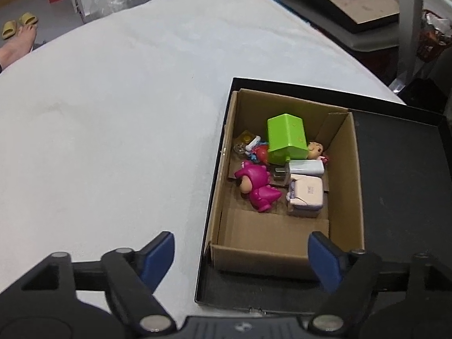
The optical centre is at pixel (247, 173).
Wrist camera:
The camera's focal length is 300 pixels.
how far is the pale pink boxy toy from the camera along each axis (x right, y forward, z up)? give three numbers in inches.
3.0, 13.5, -1.4
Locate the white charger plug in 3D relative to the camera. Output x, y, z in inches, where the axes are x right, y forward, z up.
3.1, 14.3, 0.0
